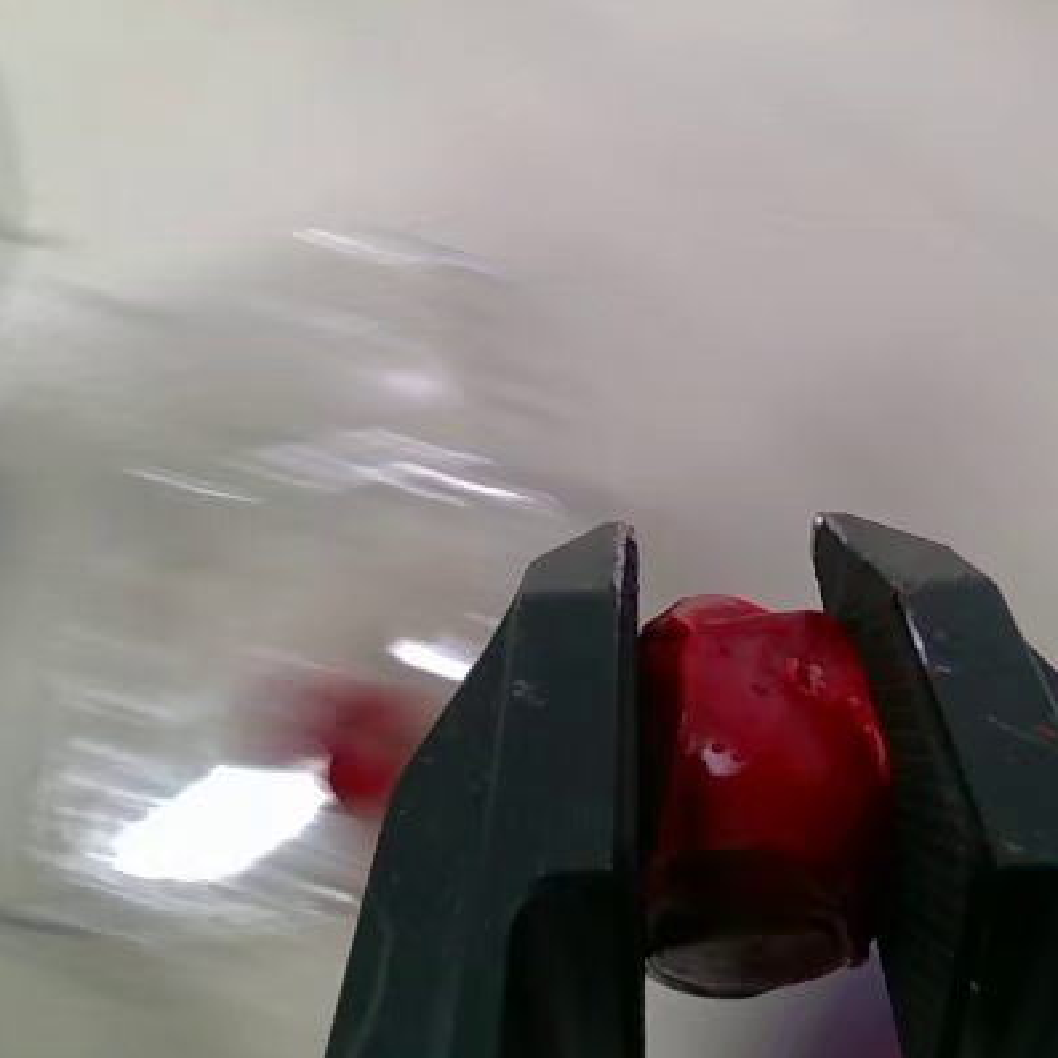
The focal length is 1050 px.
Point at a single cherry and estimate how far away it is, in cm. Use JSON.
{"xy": [763, 790], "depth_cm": 7.0}
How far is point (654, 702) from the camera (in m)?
0.077
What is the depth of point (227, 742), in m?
0.274
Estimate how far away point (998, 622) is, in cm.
7.2
